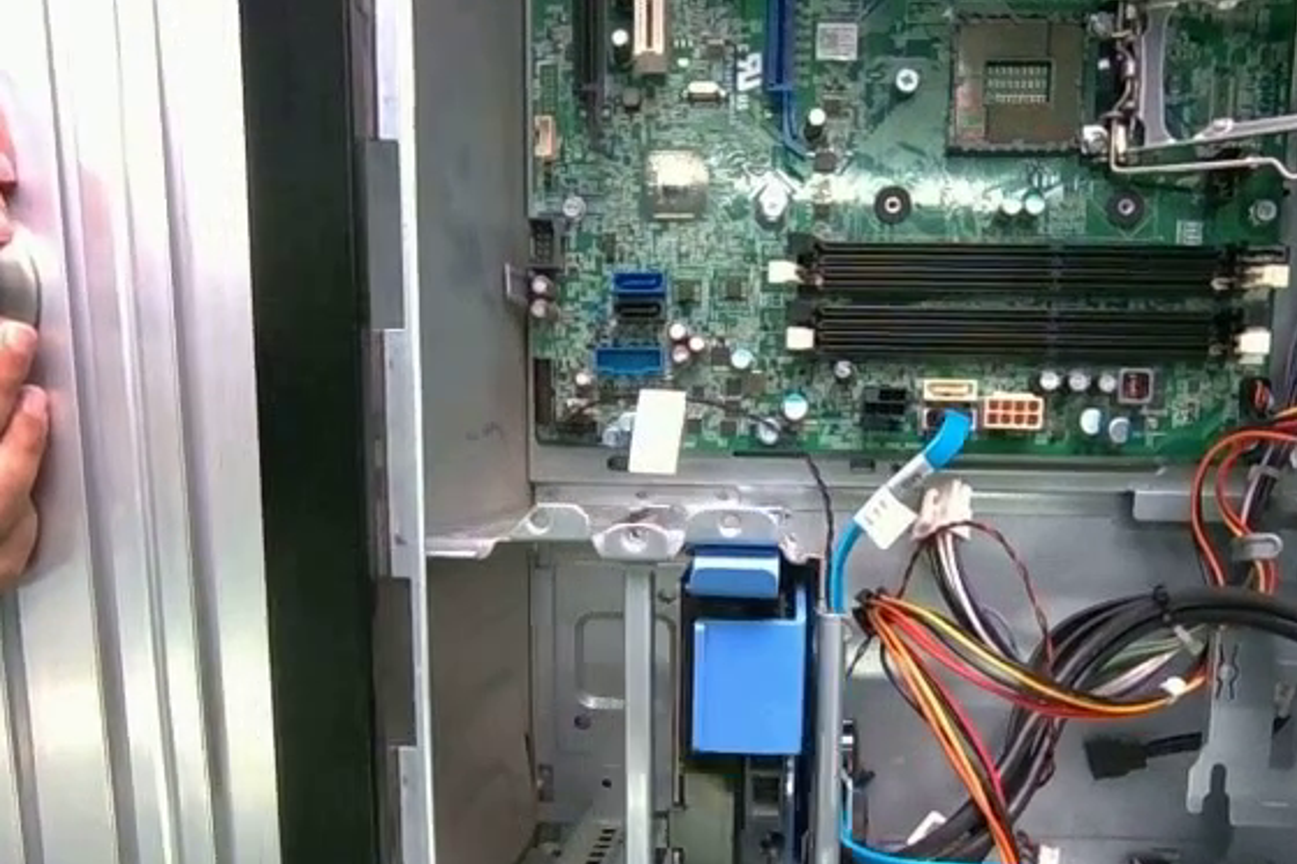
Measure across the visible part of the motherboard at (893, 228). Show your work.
Physical span ~ 24.3 cm
Edges: (531, 228), (1279, 228)
Apparent span = 1279 - 531 = 748 px
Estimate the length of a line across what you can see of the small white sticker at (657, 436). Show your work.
Physical span ~ 2.4 cm
Edges: (651, 472), (665, 390)
Apparent span = sqrt((665 - 651)**2 + (472 - 390)**2) = 83 px
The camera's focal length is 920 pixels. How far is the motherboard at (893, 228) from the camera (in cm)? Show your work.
Distance from the camera = focal length * physical span / apparent span = 920 * 24.3 / 748 = 29.9 cm
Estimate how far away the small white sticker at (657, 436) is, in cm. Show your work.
Distance from the camera = focal length * physical span / apparent span = 920 * 2.4 / 83 = 26.6 cm
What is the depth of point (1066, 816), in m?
0.34
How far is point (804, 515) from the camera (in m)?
0.32
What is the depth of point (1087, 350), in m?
0.29
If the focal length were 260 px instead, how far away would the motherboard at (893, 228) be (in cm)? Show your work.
Distance from the camera = focal length * physical span / apparent span = 260 * 24.3 / 748 = 8.4 cm
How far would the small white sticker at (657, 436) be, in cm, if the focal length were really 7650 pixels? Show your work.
Distance from the camera = focal length * physical span / apparent span = 7650 * 2.4 / 83 = 221.2 cm
